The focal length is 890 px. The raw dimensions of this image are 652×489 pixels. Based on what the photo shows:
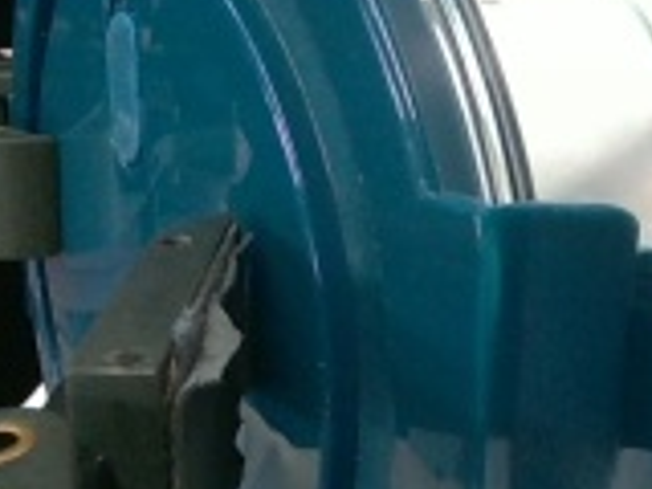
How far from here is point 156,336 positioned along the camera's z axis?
0.070m

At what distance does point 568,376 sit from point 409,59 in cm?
3.1

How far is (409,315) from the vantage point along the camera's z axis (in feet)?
0.257

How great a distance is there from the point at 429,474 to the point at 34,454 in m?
0.035

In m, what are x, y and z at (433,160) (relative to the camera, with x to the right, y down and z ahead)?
(0.009, -0.007, 0.076)

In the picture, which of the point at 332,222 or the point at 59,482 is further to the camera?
the point at 332,222

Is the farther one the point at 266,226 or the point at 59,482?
the point at 266,226

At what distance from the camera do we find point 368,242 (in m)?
0.082

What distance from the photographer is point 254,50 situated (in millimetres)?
93

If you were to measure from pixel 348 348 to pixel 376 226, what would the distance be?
1.3 cm

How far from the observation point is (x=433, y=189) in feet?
0.248

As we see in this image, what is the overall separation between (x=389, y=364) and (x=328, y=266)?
1.1cm

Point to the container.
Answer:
(254,112)

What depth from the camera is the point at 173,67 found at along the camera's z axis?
116 mm

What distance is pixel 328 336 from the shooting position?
86 mm

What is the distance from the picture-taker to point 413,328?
78mm

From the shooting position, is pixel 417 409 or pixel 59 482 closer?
pixel 59 482

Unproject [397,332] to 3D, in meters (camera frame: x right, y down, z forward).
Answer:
(0.007, 0.008, 0.080)
